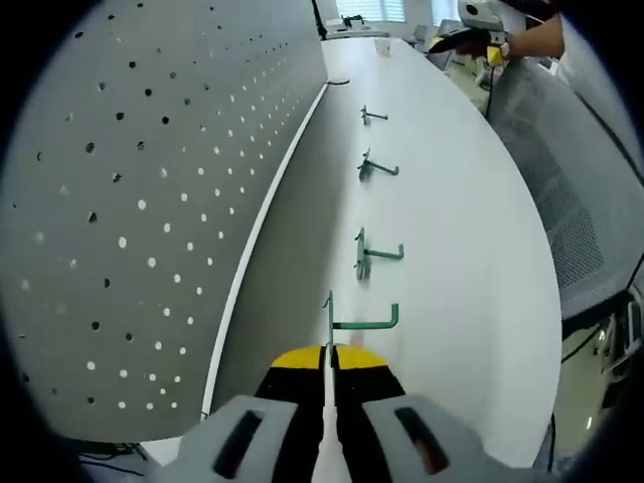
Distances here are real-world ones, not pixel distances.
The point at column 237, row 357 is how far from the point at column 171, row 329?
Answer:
About 2.8 inches apart.
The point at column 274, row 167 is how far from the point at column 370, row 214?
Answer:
About 5.3 inches apart.
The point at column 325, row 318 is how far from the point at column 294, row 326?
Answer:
About 1.1 inches apart.
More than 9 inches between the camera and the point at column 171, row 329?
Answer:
No.
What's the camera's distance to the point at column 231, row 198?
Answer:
I'd estimate 7.0 inches.
